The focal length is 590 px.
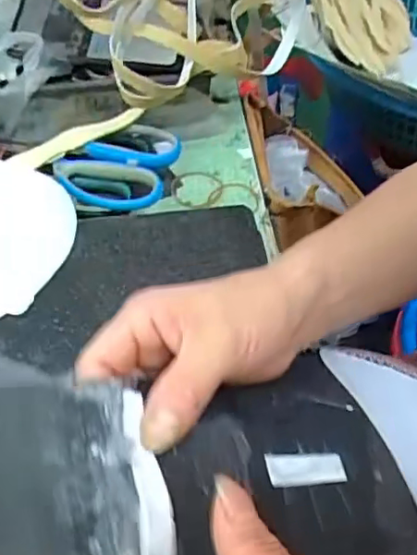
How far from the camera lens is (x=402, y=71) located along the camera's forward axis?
1020 mm

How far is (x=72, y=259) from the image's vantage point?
43.4cm

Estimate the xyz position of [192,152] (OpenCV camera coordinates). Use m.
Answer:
(-0.013, -0.112, 0.546)

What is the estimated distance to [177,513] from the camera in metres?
0.205

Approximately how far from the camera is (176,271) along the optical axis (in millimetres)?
429

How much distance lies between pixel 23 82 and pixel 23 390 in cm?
35.7

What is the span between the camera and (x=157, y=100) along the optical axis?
0.496m

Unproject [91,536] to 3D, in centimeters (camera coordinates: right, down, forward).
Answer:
(-3.9, 8.6, 19.1)

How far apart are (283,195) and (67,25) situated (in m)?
0.260

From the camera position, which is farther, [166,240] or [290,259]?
[166,240]

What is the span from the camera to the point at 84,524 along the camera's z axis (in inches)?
7.62

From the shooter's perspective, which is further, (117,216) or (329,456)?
(117,216)

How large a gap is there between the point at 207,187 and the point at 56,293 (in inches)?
6.93

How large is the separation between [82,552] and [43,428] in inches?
1.80

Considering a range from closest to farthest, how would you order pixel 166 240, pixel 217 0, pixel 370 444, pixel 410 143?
1. pixel 370 444
2. pixel 166 240
3. pixel 217 0
4. pixel 410 143

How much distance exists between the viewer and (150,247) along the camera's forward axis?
44.3cm

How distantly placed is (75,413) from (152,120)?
0.380m

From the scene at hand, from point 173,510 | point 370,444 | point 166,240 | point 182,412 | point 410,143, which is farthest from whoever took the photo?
point 410,143

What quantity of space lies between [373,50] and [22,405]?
0.931 m

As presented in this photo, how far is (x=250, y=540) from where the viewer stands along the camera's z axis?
0.172 m

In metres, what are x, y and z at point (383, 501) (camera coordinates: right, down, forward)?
(0.080, 0.104, 0.257)

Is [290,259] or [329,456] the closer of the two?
[329,456]

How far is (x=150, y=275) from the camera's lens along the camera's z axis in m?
0.424
